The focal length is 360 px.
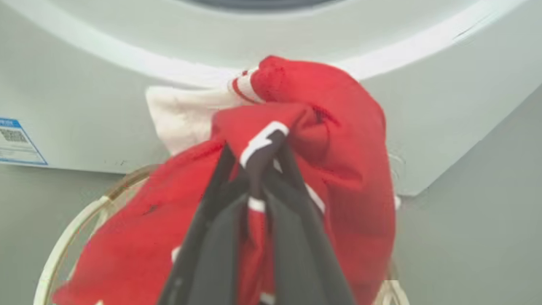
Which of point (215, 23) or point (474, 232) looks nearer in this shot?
point (215, 23)

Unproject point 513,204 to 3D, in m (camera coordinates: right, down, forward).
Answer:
(0.401, 0.085, 0.601)

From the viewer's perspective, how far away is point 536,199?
613mm

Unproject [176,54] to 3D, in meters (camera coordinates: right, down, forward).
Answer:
(-0.089, -0.093, 0.329)

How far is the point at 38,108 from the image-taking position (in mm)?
374

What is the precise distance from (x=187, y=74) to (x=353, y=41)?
6.23 inches

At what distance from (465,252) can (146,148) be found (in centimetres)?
47.4

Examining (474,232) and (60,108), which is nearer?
(60,108)

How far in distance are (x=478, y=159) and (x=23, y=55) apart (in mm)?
687

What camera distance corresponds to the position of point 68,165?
0.480 m

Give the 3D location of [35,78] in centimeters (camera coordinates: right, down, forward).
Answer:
(-22.9, -7.1, 33.4)

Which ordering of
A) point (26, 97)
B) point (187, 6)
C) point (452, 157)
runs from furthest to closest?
point (452, 157), point (26, 97), point (187, 6)

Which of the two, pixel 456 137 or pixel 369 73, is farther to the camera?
pixel 456 137

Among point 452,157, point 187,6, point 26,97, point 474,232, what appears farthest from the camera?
point 474,232

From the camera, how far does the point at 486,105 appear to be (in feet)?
1.189

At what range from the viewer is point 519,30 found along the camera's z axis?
280 mm

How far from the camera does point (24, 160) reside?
1.559 ft

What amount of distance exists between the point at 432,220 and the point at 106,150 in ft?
1.573

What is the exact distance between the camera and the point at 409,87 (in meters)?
0.340

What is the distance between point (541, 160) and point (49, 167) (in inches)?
32.53

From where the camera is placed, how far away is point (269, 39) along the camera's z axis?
1.037 feet

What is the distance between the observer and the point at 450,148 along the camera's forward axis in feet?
1.423

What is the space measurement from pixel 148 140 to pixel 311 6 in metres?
0.249
